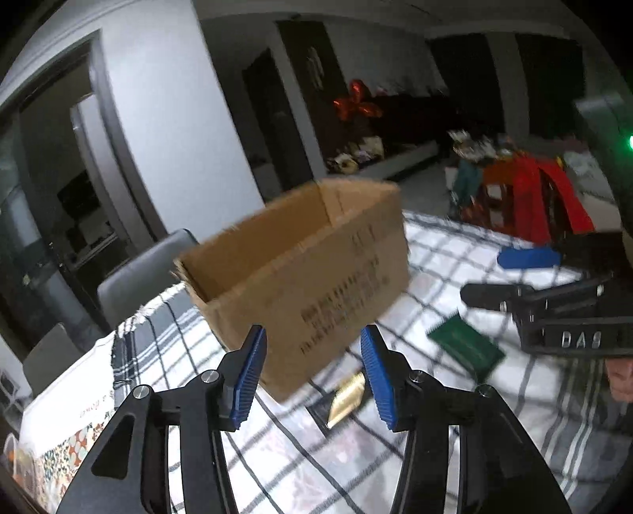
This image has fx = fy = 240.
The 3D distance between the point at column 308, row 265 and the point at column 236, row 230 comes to 14.4 centimeters.
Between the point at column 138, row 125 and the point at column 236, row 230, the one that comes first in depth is the point at column 236, row 230.
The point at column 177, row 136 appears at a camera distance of 101.1 centimeters.
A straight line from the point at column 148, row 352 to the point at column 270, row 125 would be 327.4 centimeters long.
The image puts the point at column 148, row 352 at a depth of 37.2 centimeters.
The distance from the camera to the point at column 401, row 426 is 6.1 centimeters.
